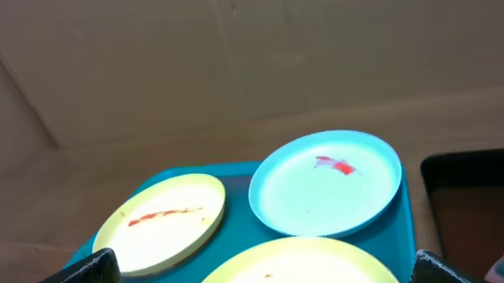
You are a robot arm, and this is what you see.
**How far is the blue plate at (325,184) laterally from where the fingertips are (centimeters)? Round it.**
8 centimeters right

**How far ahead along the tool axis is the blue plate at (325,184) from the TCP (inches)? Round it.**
10 inches

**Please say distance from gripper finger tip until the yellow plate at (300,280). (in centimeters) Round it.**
21 centimeters

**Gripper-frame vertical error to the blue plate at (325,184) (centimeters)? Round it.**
13 centimeters down

